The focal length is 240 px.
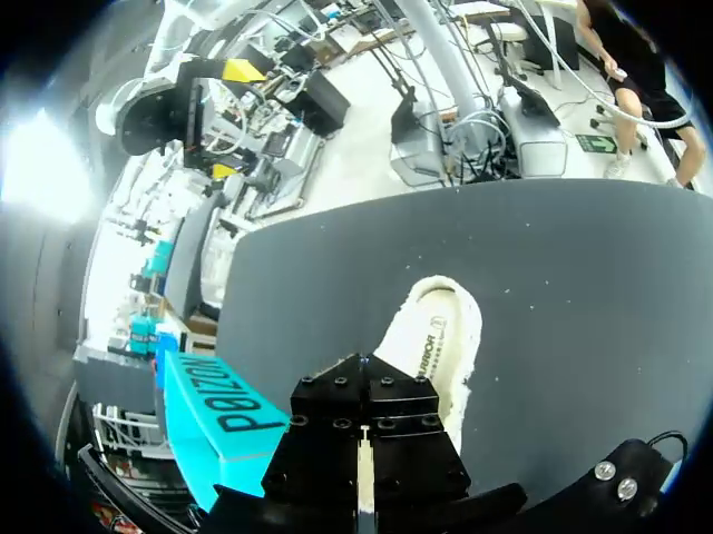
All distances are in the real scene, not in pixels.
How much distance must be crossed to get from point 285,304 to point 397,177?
116.8 centimetres

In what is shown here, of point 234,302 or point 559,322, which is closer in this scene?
point 559,322

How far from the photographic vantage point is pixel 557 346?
0.530 feet

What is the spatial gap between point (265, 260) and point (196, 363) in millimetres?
287

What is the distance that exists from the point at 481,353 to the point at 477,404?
5.4 centimetres

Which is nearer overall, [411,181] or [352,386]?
[352,386]

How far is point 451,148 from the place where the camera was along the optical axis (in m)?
0.825

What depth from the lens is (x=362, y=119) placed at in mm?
1726

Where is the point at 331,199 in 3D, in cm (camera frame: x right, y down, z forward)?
(-22.8, -52.4, 158.9)

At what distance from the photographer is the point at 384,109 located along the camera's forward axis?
1617mm

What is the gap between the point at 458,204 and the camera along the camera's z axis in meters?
0.263

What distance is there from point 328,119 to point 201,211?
52.81 inches

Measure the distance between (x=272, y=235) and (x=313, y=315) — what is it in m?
0.241

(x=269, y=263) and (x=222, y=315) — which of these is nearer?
(x=269, y=263)

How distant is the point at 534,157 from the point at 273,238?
967mm

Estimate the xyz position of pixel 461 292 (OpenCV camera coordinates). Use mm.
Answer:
(85, 15, 192)

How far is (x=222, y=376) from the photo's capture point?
15.34 inches

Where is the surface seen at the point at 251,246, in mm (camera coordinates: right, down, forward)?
(-282, -70, 539)

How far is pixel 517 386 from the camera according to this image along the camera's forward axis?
6.85 inches

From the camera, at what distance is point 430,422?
66 millimetres

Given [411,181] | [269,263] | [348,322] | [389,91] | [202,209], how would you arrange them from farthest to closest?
[389,91]
[202,209]
[411,181]
[269,263]
[348,322]

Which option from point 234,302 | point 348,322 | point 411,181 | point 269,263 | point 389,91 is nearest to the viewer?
point 348,322

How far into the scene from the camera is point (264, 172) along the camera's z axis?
197.4cm
